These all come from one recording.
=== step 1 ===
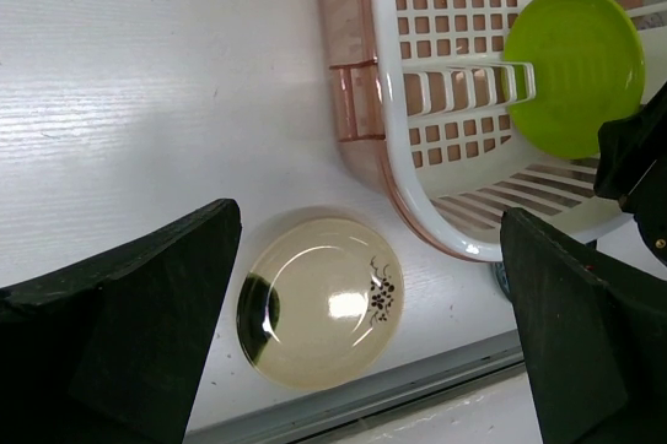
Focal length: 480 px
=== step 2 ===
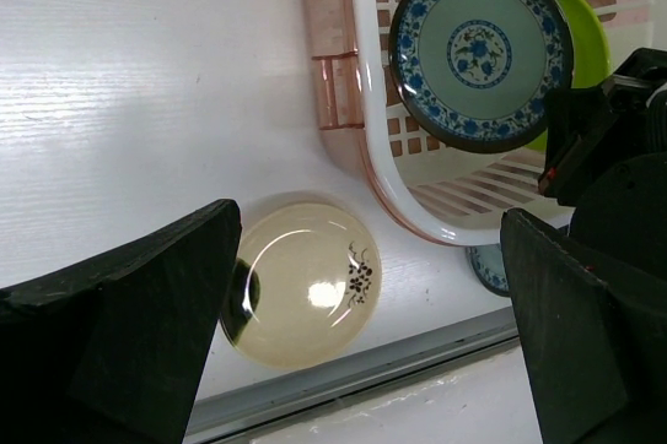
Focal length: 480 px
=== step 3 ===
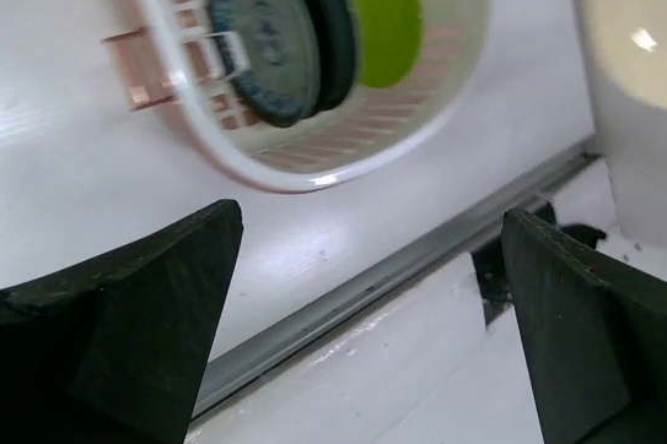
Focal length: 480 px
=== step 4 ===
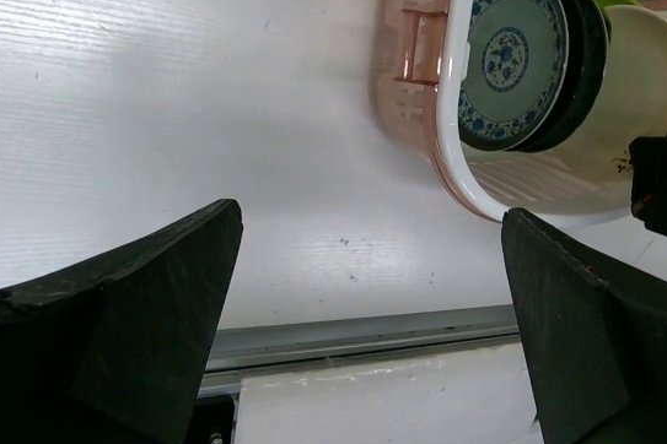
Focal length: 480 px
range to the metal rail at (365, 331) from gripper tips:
395 millimeters.
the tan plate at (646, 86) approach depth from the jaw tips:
227 millimeters.
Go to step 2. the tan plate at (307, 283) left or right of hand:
Left.
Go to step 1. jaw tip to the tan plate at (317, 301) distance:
303 millimeters.
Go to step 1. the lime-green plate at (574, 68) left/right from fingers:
Right: 169 millimeters.
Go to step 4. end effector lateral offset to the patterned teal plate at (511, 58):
Right: 104 millimeters.
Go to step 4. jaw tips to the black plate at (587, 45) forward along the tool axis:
209 millimeters.
